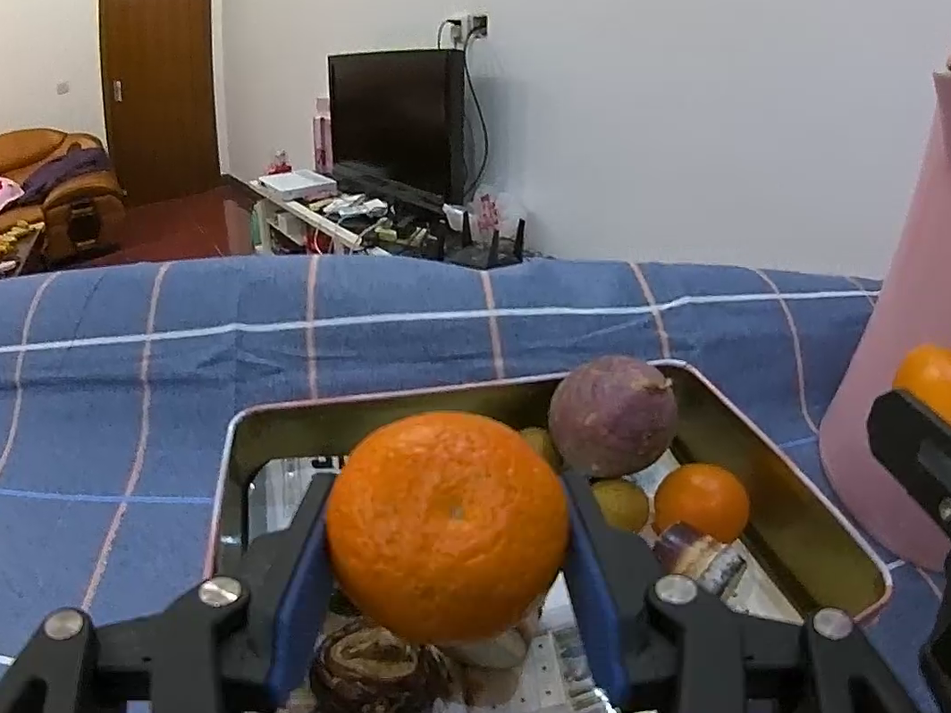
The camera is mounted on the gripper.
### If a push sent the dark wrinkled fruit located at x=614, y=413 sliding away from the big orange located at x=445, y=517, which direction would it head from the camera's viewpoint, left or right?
right

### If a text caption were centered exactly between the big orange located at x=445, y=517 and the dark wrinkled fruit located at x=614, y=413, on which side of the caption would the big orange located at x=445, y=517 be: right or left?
left

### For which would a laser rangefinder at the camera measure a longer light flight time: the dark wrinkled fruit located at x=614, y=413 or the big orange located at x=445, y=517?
the dark wrinkled fruit

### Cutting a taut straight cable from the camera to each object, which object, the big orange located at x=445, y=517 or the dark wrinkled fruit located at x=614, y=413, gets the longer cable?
the dark wrinkled fruit

